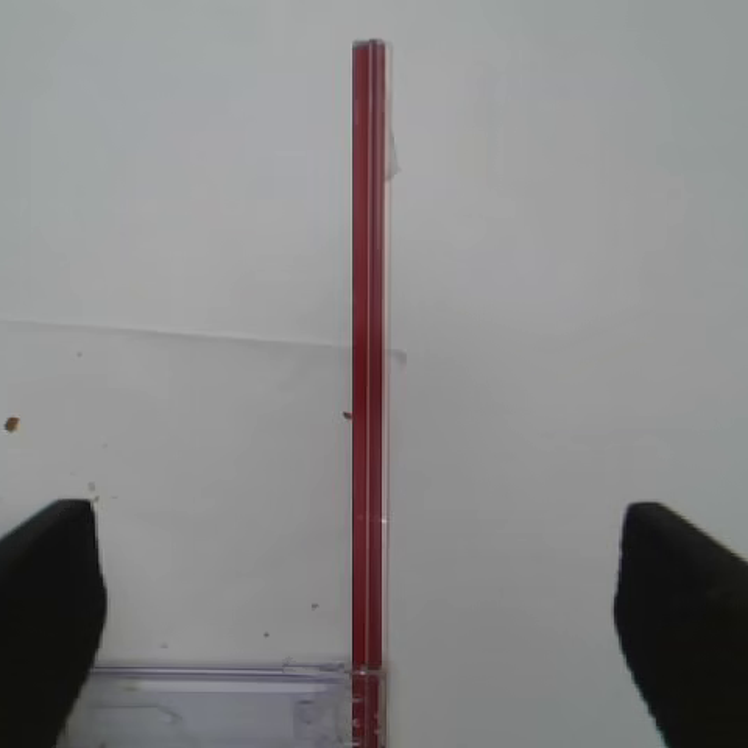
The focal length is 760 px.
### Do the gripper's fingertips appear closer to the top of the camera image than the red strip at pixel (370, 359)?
no

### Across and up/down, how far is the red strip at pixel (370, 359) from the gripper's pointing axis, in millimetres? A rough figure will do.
right: 4 millimetres / down: 23 millimetres

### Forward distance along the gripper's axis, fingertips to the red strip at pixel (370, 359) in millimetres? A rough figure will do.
approximately 140 millimetres

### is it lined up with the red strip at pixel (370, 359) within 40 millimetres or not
yes

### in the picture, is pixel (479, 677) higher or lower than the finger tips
lower

